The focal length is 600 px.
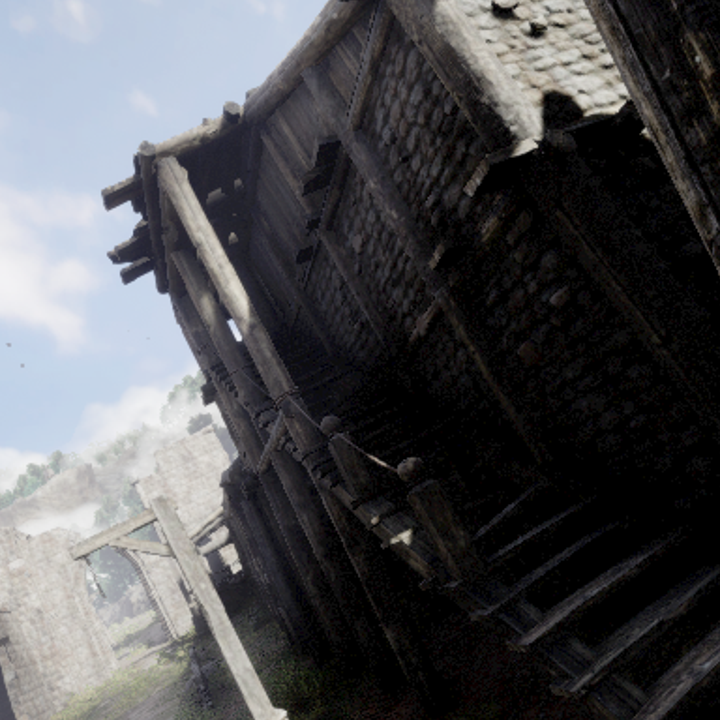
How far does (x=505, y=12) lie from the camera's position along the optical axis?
6.93 metres

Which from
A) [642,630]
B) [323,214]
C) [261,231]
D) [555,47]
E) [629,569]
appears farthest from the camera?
[261,231]

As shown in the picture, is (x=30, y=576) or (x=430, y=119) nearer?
(x=430, y=119)

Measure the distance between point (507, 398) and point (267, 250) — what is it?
27.9 ft

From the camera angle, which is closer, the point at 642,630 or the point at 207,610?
the point at 642,630

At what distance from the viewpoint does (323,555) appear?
36.9 ft

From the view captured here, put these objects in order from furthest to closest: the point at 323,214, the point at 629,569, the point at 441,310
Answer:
the point at 323,214, the point at 441,310, the point at 629,569

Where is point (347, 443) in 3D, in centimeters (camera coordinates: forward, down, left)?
(784, 110, 16)

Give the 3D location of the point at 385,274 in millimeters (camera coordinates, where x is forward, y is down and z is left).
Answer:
(9787, -1368, -408)

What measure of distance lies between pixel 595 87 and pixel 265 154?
23.9ft

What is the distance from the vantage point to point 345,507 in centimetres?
928

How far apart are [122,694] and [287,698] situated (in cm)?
1783

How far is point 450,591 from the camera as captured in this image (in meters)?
5.98

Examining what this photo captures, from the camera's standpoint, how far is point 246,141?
42.0 feet

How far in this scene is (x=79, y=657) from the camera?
33367mm

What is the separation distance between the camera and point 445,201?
7584 mm

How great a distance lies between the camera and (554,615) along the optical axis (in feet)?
17.5

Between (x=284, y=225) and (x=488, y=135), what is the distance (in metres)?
7.31

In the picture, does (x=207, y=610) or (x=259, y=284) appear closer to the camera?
(x=207, y=610)

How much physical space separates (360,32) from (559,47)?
261 centimetres

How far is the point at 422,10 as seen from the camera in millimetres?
6554

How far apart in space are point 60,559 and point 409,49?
121ft

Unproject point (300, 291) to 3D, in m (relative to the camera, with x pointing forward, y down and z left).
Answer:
(13.29, -1.49, 1.30)
